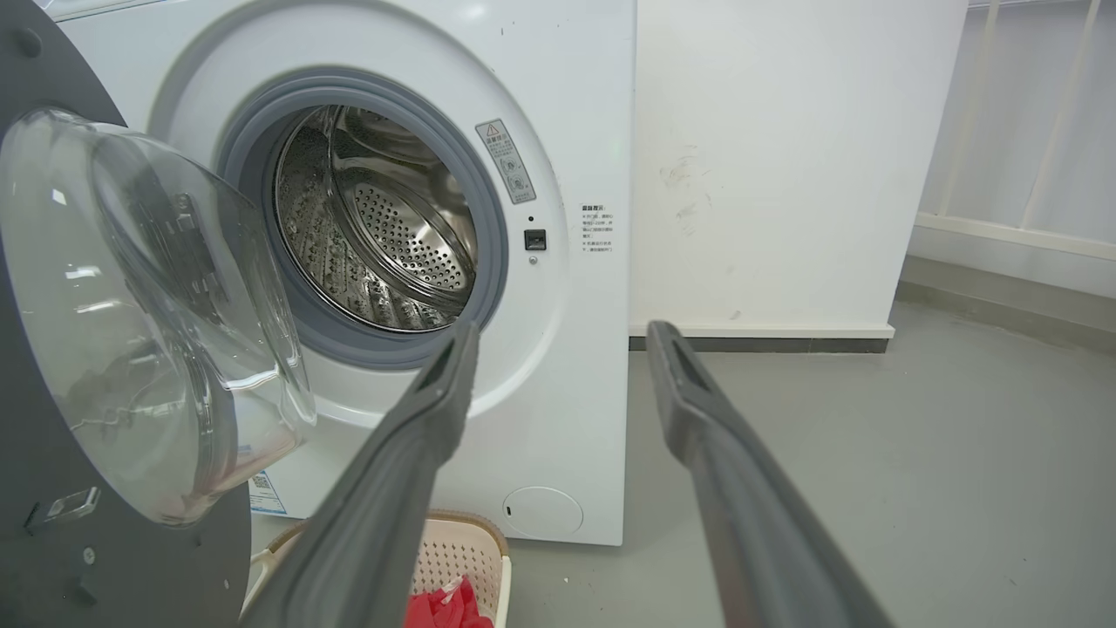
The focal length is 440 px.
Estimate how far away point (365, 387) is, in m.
0.569
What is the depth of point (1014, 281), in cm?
128.0
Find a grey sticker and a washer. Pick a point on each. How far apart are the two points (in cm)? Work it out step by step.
Grey sticker: at (493, 133), depth ≈ 41.2 cm
Washer: at (455, 94), depth ≈ 40.0 cm
Offset across the image ≈ 4.6 cm
Depth offset = 41.2 - 40.0 = 1.2 cm
Distance = √(offset across the image² + depth offset²) = √(4.6² + 1.2²) = 4.8 cm
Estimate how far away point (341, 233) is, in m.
0.840
